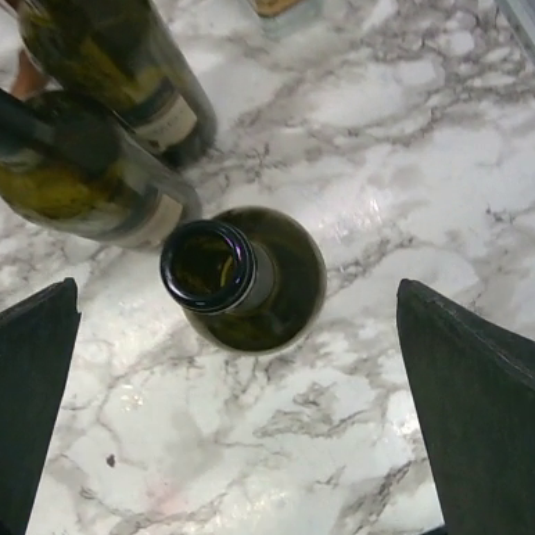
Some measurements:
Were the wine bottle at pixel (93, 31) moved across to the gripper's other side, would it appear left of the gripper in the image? no
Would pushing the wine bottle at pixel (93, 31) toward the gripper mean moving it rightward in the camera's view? yes
